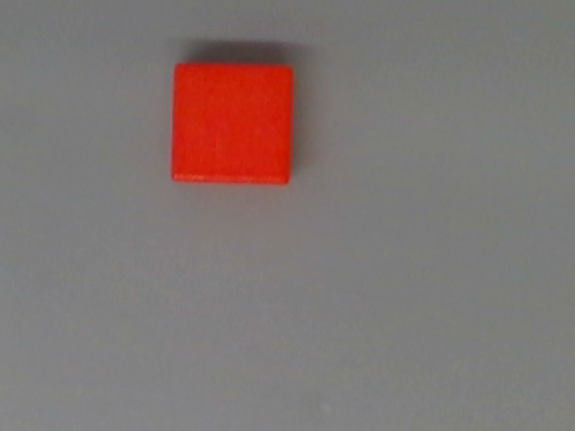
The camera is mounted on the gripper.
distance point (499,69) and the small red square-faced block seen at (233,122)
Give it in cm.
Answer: About 10.7 cm.
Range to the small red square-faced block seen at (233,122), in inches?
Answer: Roughly 16.3 in.
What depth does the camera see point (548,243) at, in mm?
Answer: That's 438 mm.
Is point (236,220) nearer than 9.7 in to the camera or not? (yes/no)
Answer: No.
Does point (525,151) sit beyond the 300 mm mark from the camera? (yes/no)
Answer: Yes.
